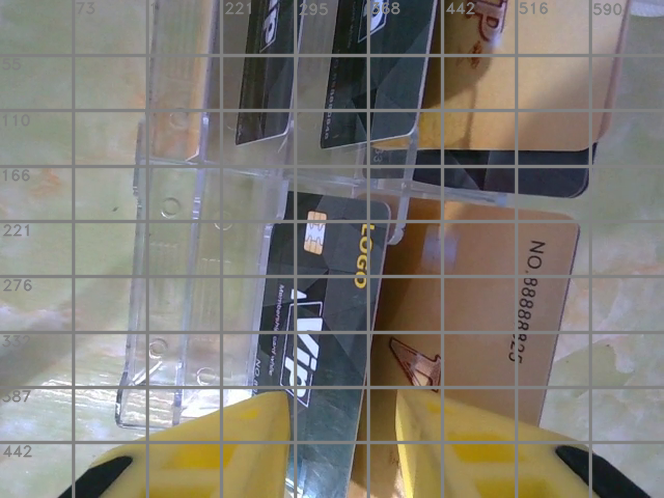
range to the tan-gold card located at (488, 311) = 0.08 m
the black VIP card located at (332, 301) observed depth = 0.10 m
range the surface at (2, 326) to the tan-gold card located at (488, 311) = 0.19 m
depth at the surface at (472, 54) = 0.09 m
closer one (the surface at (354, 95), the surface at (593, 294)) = the surface at (354, 95)
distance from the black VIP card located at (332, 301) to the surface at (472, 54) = 0.07 m
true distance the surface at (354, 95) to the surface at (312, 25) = 0.03 m
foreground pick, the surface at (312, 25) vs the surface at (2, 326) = the surface at (312, 25)
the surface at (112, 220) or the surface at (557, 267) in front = the surface at (557, 267)
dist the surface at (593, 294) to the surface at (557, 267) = 0.16 m
